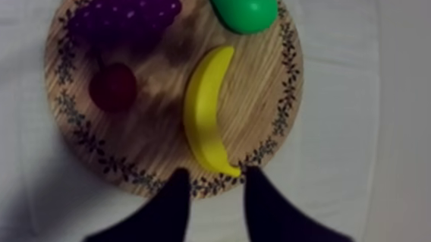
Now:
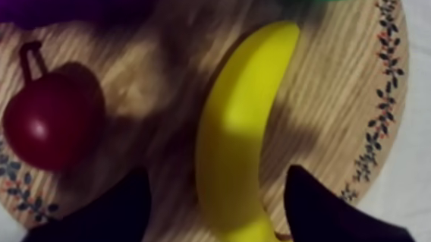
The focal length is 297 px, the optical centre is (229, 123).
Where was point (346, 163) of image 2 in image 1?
[266, 123]
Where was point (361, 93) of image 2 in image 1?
[272, 84]
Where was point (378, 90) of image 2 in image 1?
[283, 82]
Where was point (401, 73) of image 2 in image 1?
[298, 72]
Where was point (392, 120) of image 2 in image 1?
[294, 99]
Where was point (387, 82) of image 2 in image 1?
[288, 77]
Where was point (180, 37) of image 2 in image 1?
[175, 53]
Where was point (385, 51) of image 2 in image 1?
[286, 60]
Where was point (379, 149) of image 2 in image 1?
[287, 116]
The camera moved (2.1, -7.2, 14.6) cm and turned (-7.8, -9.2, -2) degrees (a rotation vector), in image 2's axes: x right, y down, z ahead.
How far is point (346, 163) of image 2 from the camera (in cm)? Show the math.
Match in image 1: (266, 123)
Lens distortion: too large to triangulate
Depth ≈ 19.3 cm
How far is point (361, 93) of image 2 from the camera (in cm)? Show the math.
Match in image 1: (272, 84)
Lens distortion: too large to triangulate
Depth ≈ 18.7 cm
